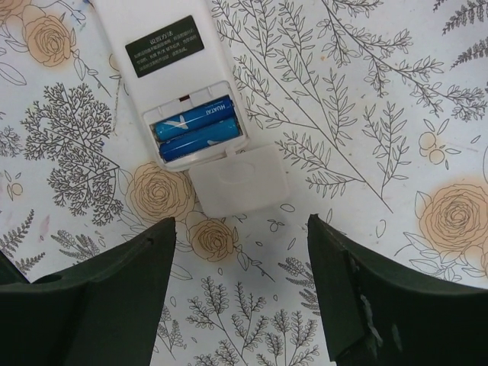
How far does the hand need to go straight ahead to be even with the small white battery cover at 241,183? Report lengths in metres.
0.028 m

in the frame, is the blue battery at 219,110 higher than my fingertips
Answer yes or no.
yes

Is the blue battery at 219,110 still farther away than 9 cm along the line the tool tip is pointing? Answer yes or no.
no

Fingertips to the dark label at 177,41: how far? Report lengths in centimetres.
9.5 cm

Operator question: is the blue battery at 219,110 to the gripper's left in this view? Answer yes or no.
yes

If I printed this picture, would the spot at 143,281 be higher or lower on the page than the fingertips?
lower

